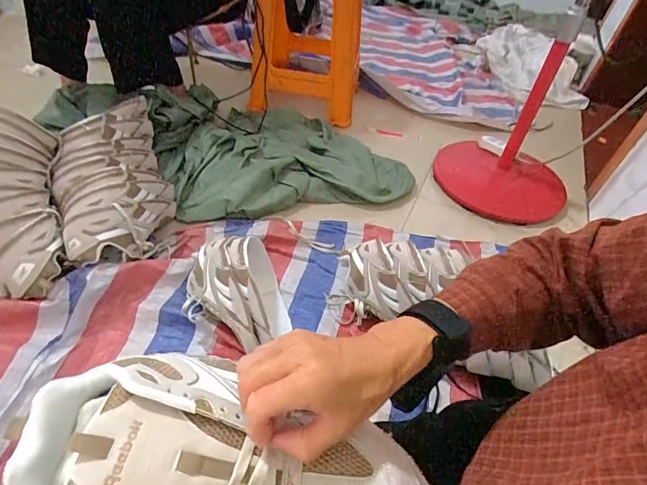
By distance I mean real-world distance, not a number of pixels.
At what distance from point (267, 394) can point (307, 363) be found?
0.101 ft

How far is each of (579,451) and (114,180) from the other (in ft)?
2.71

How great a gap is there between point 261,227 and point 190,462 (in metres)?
0.69

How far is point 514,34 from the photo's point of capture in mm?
1730

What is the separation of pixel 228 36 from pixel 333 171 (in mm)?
940

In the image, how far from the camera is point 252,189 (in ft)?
3.19

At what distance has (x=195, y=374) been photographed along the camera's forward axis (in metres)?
0.30

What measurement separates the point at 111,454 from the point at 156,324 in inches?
21.50

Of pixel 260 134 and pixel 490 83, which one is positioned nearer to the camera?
pixel 260 134

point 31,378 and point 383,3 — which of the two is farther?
point 383,3

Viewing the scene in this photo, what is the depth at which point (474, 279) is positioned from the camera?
1.057ft

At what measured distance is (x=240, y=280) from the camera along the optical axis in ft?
2.22

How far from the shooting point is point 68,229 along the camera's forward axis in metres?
0.72

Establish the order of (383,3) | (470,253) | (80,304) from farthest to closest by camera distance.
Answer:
(383,3) → (470,253) → (80,304)

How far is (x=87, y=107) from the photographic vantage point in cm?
115.4

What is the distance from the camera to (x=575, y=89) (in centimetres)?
152.0

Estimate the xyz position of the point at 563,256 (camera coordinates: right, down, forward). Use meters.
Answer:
(0.193, 0.011, 0.307)

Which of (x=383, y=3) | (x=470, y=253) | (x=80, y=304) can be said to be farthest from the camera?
(x=383, y=3)

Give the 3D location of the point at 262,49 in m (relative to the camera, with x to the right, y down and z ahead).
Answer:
(-0.183, -0.579, 1.149)

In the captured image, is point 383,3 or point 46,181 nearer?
point 46,181

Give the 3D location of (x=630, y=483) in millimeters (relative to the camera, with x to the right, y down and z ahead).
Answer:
(156, 122, 194)

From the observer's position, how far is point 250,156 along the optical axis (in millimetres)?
1042

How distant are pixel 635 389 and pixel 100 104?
53.88 inches
